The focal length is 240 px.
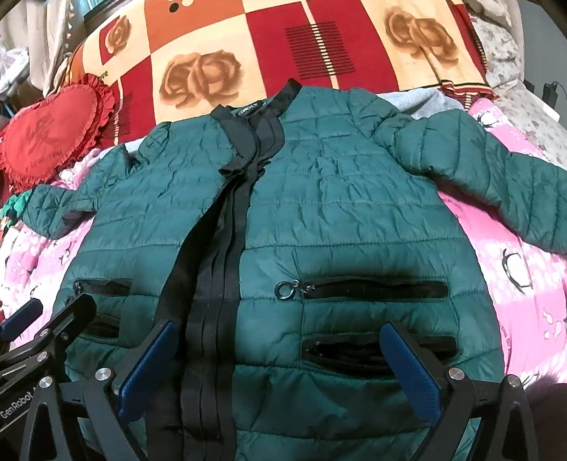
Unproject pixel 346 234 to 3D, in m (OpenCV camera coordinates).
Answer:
(0.050, 0.002, 0.187)

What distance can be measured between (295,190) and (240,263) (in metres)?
0.09

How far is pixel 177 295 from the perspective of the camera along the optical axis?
0.17m

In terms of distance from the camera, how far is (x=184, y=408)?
12.0 centimetres

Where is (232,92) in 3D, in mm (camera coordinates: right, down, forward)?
(-106, -297, 446)

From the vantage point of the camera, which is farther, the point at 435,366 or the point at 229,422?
the point at 229,422

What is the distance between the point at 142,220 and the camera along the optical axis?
0.24m

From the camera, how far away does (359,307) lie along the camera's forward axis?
15.0 centimetres

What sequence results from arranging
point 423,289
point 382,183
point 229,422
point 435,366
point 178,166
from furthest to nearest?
1. point 178,166
2. point 382,183
3. point 423,289
4. point 229,422
5. point 435,366

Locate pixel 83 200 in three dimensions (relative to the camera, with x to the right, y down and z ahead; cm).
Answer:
(-32.6, -5.9, 29.1)

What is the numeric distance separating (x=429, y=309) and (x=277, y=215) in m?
0.14

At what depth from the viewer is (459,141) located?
0.695ft

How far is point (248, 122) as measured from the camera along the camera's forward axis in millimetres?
355

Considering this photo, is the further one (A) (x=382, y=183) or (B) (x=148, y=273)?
(A) (x=382, y=183)

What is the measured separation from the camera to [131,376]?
0.06m

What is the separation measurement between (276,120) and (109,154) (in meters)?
0.31

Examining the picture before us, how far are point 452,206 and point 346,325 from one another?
19.5 cm

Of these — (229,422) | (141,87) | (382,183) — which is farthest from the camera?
(141,87)

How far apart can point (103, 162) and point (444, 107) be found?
637 millimetres

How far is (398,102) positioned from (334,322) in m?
0.41

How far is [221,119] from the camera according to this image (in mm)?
383

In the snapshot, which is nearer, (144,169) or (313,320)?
(313,320)

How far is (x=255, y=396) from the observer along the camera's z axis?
0.409 feet
